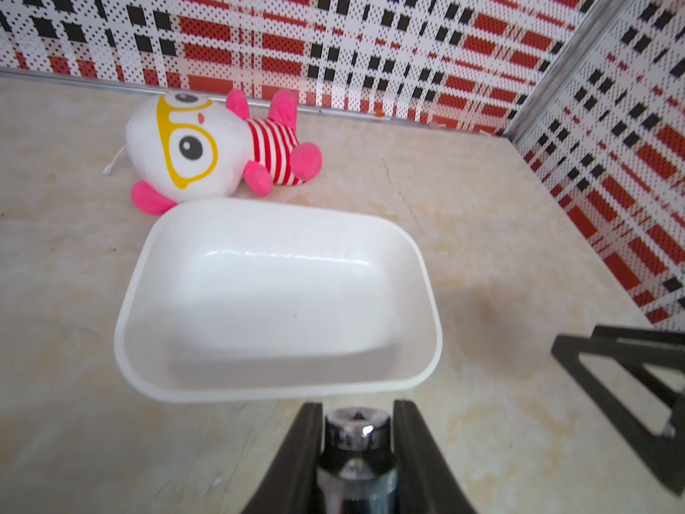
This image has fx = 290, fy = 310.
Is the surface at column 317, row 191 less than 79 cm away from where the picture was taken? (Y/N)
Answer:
Y
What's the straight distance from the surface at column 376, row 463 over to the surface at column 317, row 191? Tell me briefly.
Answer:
Somewhere around 37 cm.
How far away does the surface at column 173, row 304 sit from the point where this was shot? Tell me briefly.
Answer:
Looks like 27 cm.
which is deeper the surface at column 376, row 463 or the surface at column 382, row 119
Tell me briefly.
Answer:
The surface at column 382, row 119, by depth.
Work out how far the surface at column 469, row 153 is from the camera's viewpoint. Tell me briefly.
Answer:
Roughly 58 cm.
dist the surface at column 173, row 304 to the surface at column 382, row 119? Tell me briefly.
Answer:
Approximately 50 cm.
